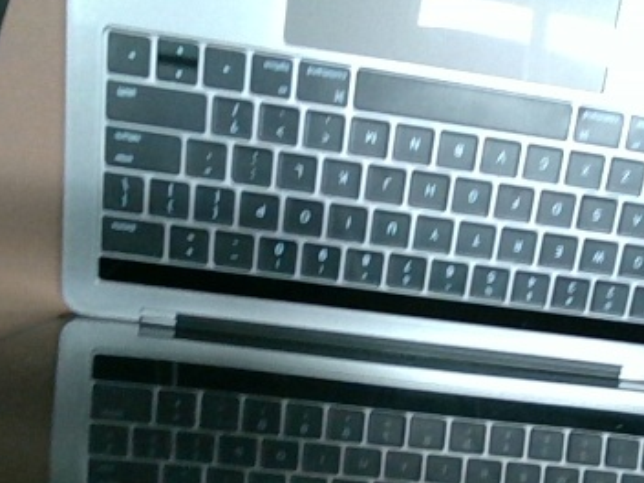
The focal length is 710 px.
Tell me the distance from the viewpoint to the spot at (440,198). Round it. Approximately 31cm.
How far away does the dark screen seen at (372,454) sit from the point where this was shot? Round it. It's roughly 21cm from the lens.
How far is the spot at (440,198) located from the dark screen seen at (372,454)? Round it. It comes to 13cm.
Compute the depth of the spot at (79,118) in camera coordinates. Round it. 31cm from the camera.
Quick sanity check: the spot at (6,81) more than 48cm out from the camera? Nope
Give me the depth of the spot at (580,308). Round it. I'd estimate 31cm.
In three-dimensional space, how far apart are the spot at (315,101) and the spot at (580,308)? Round it. About 15cm, straight-line.
